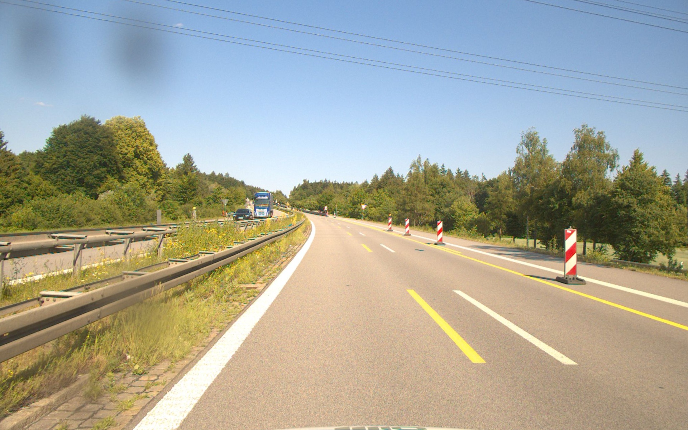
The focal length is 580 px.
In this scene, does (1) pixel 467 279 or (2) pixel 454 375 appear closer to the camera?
(2) pixel 454 375

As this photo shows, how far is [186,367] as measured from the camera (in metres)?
5.87

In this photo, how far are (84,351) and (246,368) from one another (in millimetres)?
1542

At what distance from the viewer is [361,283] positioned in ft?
43.1

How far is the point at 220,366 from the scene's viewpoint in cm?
594

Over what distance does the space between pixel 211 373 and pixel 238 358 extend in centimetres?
56

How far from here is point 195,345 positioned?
263 inches

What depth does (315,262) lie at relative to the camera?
19.1 metres

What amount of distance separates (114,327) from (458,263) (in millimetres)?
13791

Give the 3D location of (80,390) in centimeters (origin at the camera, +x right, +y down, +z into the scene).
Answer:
(-231, 146, 496)

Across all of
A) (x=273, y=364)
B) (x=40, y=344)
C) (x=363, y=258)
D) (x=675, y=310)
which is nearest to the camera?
(x=40, y=344)

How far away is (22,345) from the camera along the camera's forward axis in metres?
4.22

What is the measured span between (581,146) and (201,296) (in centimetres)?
6704

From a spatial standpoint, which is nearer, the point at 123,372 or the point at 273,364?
the point at 123,372

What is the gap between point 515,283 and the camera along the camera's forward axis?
1327cm

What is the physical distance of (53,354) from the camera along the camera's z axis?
5.12 metres

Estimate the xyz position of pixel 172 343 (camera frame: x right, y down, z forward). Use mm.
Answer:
(-1942, 1373, 6341)

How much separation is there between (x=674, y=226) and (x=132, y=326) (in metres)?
56.8

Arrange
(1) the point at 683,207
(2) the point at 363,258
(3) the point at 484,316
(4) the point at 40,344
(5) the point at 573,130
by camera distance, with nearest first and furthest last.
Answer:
1. (4) the point at 40,344
2. (3) the point at 484,316
3. (2) the point at 363,258
4. (1) the point at 683,207
5. (5) the point at 573,130

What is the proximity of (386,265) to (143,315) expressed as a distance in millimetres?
11967

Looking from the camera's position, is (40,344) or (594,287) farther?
(594,287)

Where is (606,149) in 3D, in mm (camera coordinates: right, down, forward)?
(30490, -7025, 68611)

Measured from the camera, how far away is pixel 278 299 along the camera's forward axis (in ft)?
35.2
